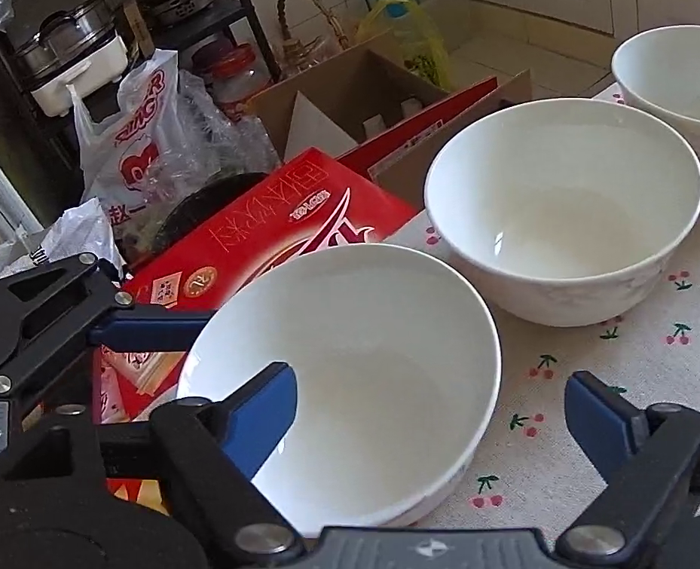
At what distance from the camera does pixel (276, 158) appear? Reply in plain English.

The camera is 1049 mm from pixel (276, 158).

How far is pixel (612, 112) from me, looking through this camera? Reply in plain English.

That's 222 mm.

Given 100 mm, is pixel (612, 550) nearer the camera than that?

yes

